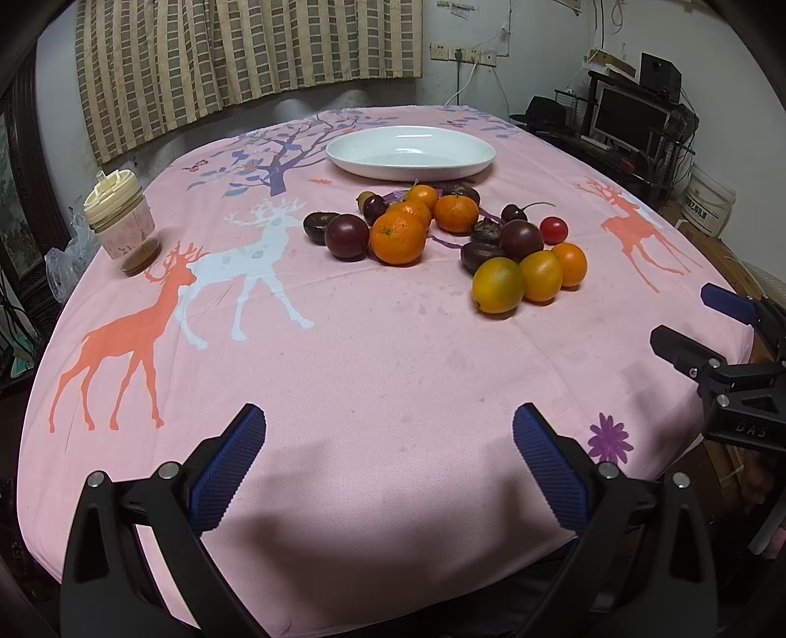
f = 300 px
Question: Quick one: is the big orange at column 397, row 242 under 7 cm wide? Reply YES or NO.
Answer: YES.

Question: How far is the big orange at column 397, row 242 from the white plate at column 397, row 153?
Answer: That's roughly 30.6 cm.

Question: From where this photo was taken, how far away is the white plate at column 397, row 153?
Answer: Somewhere near 44.4 cm.

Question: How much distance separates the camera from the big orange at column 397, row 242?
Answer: It's roughly 22.9 cm from the lens.

